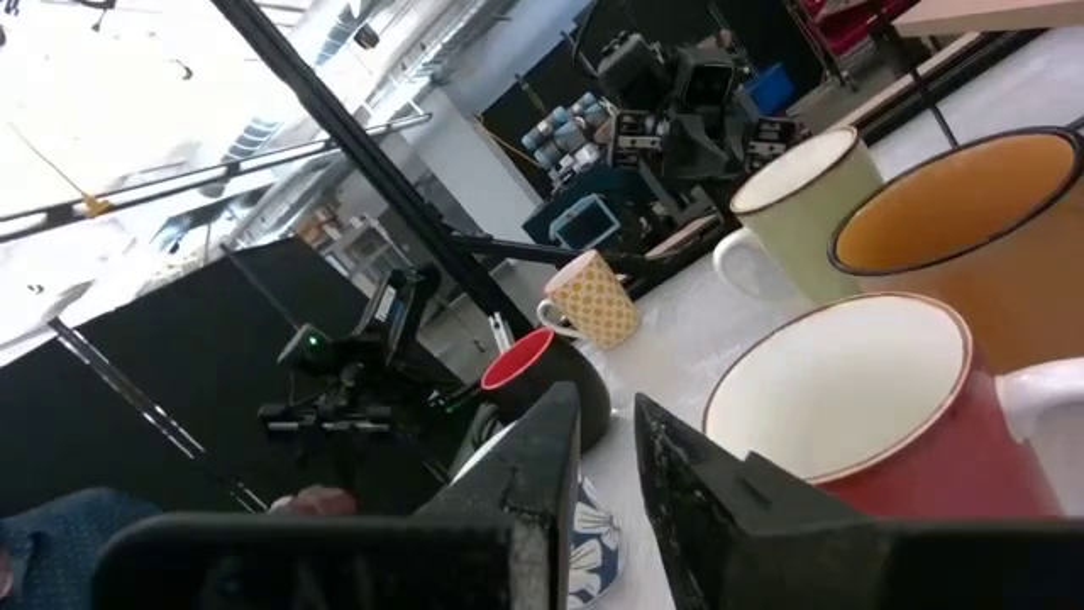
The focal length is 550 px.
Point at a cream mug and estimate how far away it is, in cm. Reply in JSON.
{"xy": [796, 200], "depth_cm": 35.1}
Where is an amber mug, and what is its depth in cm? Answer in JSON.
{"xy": [976, 194], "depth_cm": 29.5}
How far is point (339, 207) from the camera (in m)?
4.17
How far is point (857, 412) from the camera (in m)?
0.17
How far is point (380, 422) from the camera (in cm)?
90.8
